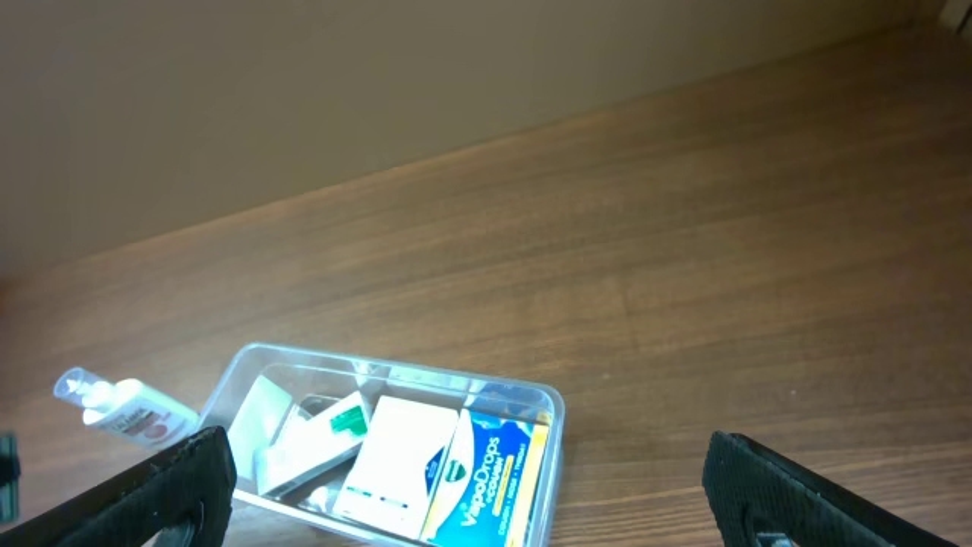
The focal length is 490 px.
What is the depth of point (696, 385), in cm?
43.7
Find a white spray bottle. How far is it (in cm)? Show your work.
Location: (129, 411)
Endpoints: (115, 434), (135, 380)
Size in pixels = sqrt((135 - 115)^2 + (434 - 380)^2) = 58 px
Actual size: about 6.0 cm
Distance from the camera = focal length * actual size / size in pixels = 490 * 6.0 / 58 = 50.7 cm
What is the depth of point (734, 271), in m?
0.495
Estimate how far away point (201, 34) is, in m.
0.578
